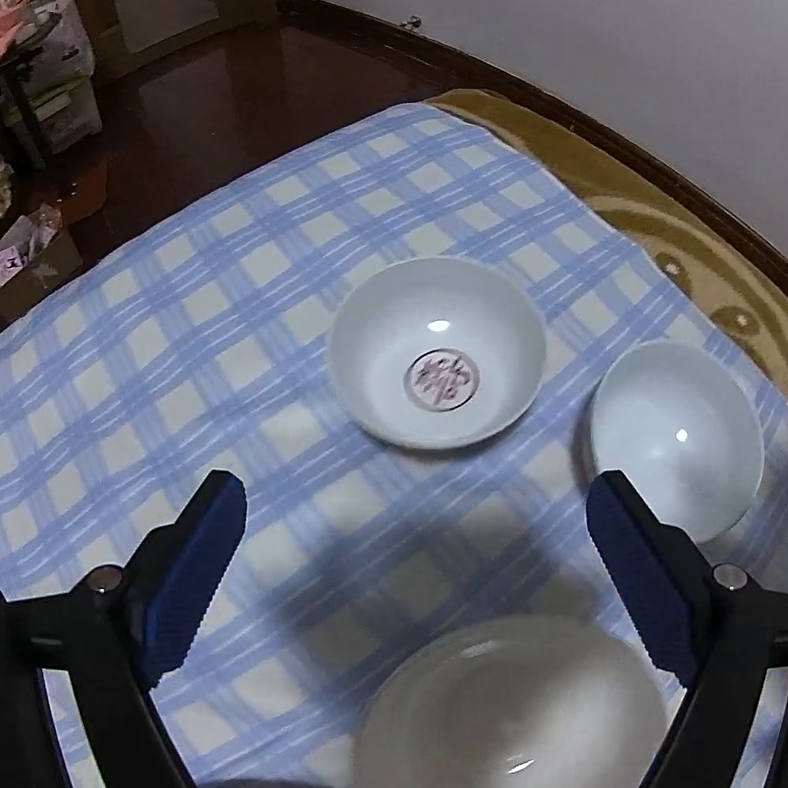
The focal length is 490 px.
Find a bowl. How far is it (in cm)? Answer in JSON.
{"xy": [439, 345], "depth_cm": 30.2}
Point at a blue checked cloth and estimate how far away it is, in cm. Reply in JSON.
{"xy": [179, 362], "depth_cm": 29.3}
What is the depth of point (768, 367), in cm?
32.4
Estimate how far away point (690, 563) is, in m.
0.07
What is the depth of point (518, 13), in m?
1.05
